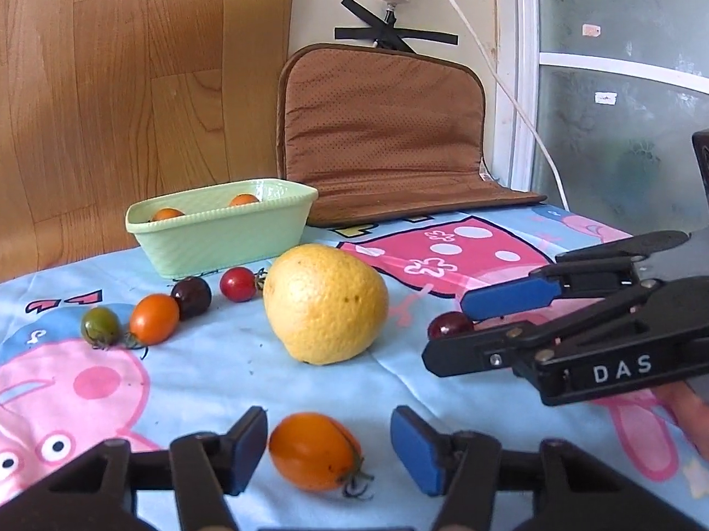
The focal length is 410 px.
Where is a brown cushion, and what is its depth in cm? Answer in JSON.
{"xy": [380, 131], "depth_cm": 54.8}
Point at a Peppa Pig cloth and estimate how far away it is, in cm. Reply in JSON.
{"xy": [52, 410], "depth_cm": 18.2}
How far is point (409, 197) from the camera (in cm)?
52.2
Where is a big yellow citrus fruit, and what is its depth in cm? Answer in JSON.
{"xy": [326, 310], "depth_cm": 18.9}
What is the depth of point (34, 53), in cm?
29.0
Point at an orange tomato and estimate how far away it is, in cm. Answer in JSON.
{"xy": [315, 459], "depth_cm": 13.5}
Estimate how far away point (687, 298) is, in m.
0.109
